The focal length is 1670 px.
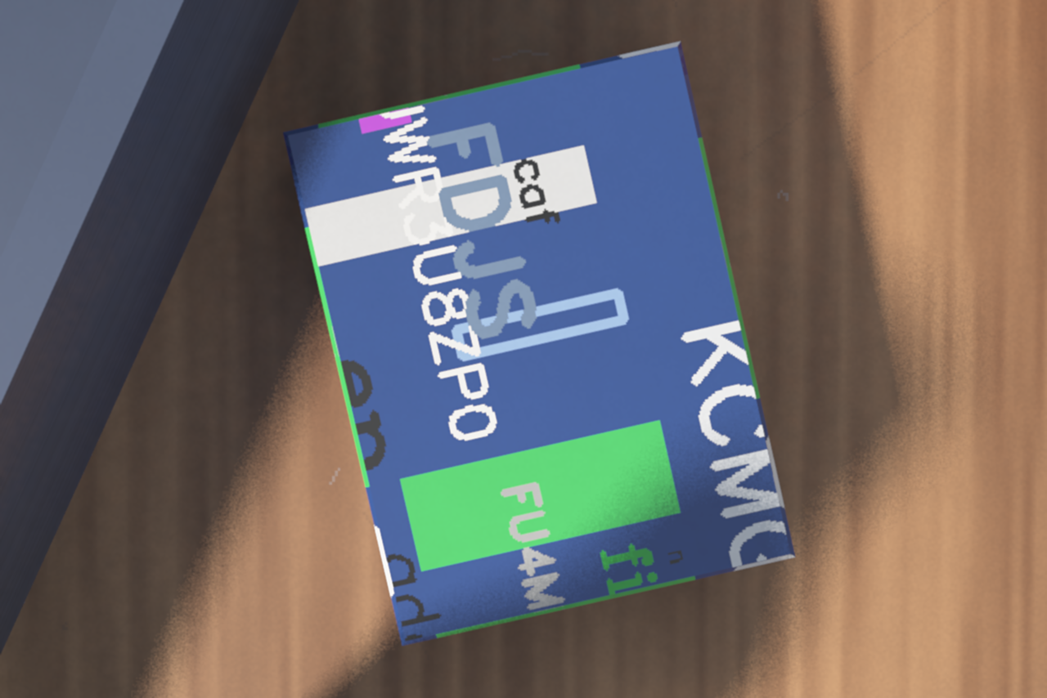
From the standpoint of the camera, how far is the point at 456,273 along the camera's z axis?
0.280 meters

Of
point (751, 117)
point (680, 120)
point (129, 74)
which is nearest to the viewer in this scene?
point (129, 74)

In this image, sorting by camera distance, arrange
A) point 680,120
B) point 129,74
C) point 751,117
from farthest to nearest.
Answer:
point 751,117 → point 680,120 → point 129,74

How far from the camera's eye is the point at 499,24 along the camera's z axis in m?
0.305

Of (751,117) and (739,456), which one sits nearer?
(739,456)

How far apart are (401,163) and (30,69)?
75mm

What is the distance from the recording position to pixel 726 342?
28.0 cm

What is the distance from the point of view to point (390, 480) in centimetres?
28.1

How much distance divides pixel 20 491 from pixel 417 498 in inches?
2.52

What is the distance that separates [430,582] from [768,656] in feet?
0.227

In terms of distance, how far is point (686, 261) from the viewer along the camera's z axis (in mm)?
280

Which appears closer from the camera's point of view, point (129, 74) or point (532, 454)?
point (129, 74)

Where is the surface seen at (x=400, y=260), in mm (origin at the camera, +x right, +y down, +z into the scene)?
(-21, -15, 280)

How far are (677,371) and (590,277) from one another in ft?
0.070

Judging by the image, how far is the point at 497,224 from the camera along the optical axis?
0.280 m

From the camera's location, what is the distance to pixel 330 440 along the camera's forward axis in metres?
0.308

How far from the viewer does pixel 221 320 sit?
307mm

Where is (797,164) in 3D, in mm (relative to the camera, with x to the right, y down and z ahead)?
(50, -34, 306)

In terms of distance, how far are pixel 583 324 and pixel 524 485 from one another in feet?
0.095

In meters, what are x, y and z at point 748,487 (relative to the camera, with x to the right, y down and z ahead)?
(0.038, 0.023, 0.281)

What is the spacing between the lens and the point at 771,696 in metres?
0.310

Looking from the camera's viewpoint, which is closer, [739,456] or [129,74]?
[129,74]

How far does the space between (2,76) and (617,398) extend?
0.126 m
